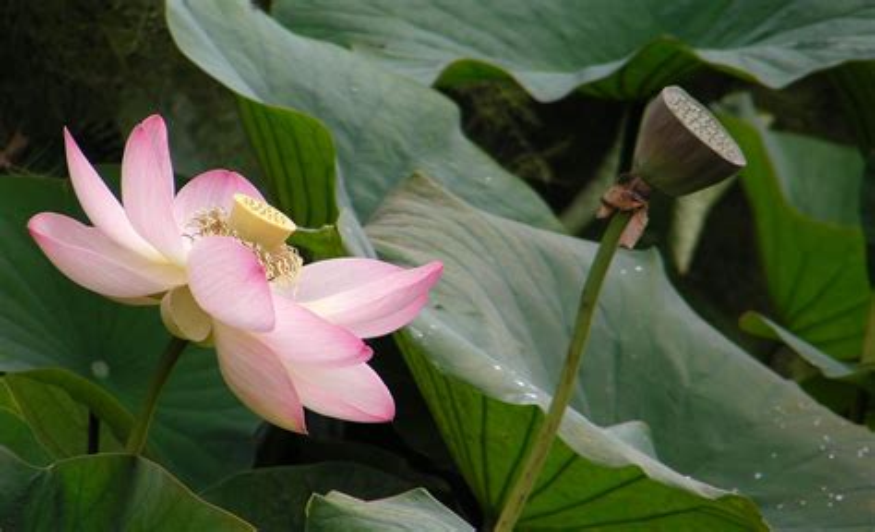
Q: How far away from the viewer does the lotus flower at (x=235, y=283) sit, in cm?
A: I'd estimate 146.5 cm.
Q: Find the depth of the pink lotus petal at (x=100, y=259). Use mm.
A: I'd estimate 1481 mm.
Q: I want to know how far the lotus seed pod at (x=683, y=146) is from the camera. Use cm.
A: Its depth is about 144.2 cm.
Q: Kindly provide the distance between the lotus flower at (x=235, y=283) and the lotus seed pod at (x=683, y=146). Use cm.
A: Close to 26.2 cm.
